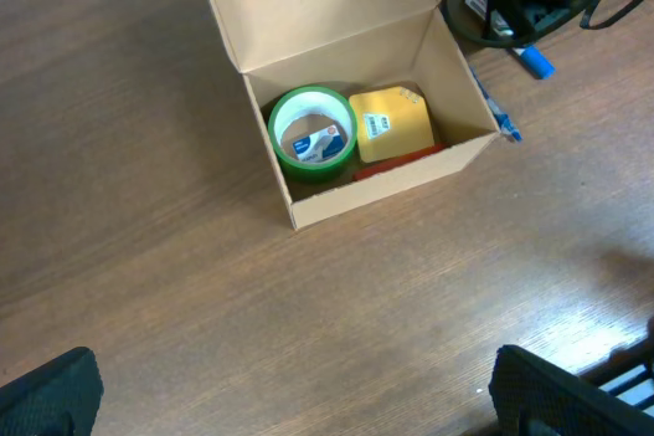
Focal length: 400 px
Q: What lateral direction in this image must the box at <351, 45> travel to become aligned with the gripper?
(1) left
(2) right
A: 1
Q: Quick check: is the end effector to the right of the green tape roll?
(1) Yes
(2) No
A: 2
